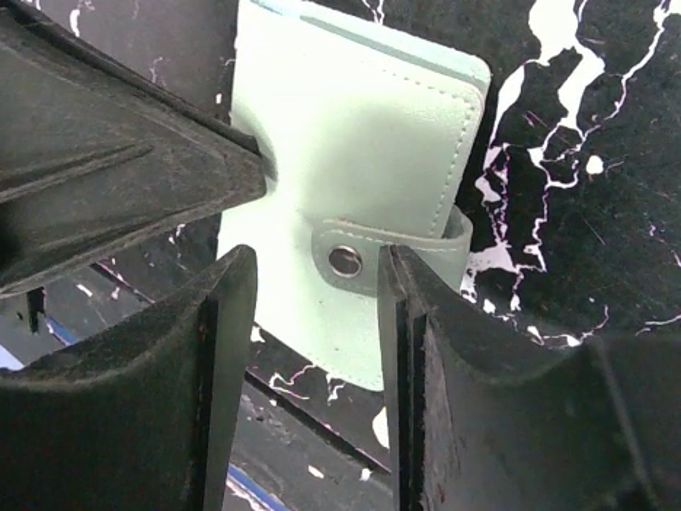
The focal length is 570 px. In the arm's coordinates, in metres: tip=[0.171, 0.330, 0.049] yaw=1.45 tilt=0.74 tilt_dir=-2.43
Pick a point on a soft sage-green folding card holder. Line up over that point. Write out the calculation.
Soft sage-green folding card holder: at (361, 111)
Going straight down, the gripper lands at: (344, 234)
Gap right in the image ≈ 0.003 m
Gap up in the image ≈ 0.036 m
Image right, in the arm's axes = (cos(yaw), sin(yaw)) = (cos(1.45), sin(1.45)) = (0.121, 0.993)
Image up, in the arm's axes = (-sin(yaw), cos(yaw)) = (-0.993, 0.121)
Move = gap right * image right + gap up * image up = 0.003 * (0.121, 0.993) + 0.036 * (-0.993, 0.121) = (-0.035, 0.007) m
Target = tip + move = (0.171, 0.330) + (-0.035, 0.007) = (0.136, 0.337) m
Distance to move = sqrt((-0.035)^2 + 0.007^2) = 0.036 m
Lined up already (within 0.02 m)? 0.036 >= 0.02, so no
